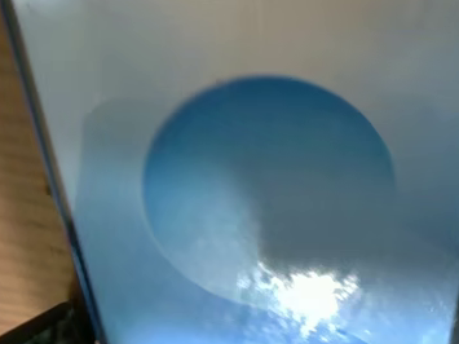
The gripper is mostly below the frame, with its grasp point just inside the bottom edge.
Q: What's the left-right and up-down distance between where the gripper is pointing and the phone seen at 268,83?
a: 0.00 meters to the left and 0.06 meters up b: 0.00 meters to the left and 0.06 meters down
A: a: 0.00 meters to the left and 0.06 meters up
